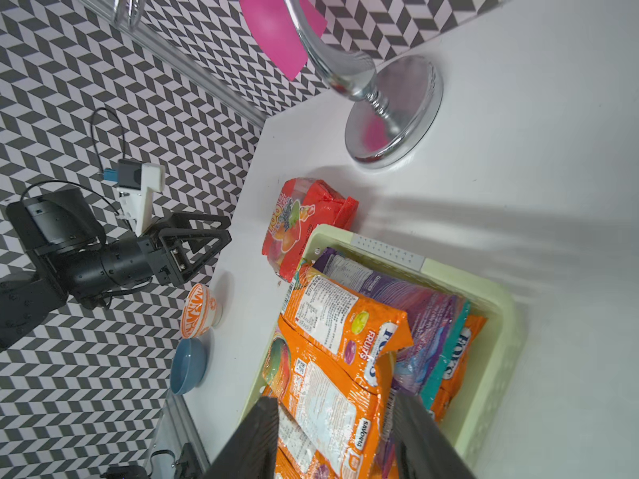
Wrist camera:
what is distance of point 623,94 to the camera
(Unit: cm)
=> approximately 21.8 centimetres
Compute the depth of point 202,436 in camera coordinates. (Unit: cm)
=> approximately 47.4 centimetres
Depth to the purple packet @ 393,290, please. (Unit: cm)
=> approximately 23.0 centimetres
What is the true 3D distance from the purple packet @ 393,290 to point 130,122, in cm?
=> approximately 65.4 centimetres
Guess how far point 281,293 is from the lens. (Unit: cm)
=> approximately 43.6 centimetres
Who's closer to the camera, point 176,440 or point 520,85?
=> point 520,85
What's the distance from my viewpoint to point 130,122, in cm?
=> approximately 57.9 centimetres
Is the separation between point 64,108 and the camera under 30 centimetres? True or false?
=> false
